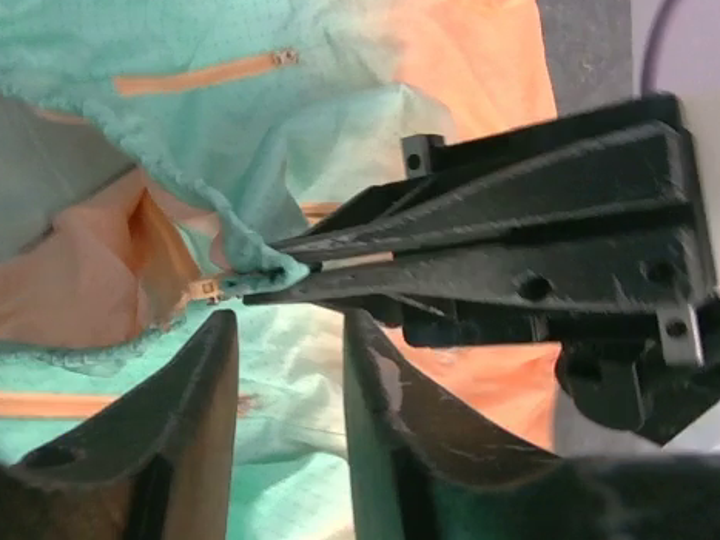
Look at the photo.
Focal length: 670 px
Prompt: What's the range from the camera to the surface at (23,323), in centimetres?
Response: 29.4 centimetres

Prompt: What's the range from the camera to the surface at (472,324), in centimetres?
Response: 23.2 centimetres

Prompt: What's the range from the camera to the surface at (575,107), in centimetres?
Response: 74.0 centimetres

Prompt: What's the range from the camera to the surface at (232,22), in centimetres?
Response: 38.8 centimetres

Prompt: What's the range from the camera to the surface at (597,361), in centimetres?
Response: 30.6 centimetres

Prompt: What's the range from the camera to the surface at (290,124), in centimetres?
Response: 41.3 centimetres

